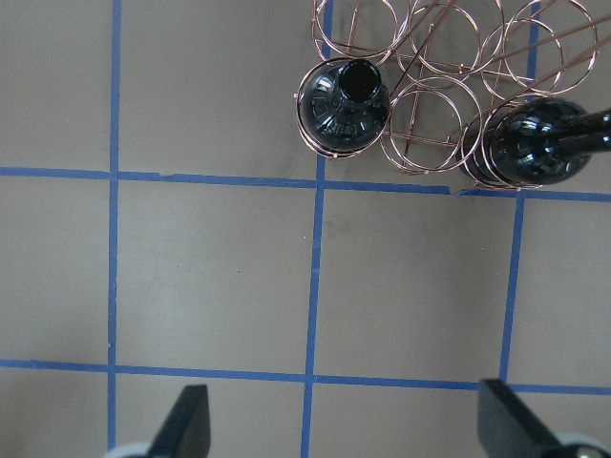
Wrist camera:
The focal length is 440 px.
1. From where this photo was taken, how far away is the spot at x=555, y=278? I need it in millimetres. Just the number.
528
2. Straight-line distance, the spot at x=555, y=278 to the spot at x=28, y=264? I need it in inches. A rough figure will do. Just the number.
25
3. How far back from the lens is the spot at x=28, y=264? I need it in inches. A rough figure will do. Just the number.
21
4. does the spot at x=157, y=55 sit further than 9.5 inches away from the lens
Yes
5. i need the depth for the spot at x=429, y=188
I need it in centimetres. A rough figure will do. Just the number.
52
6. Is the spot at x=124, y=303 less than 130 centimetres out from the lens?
Yes
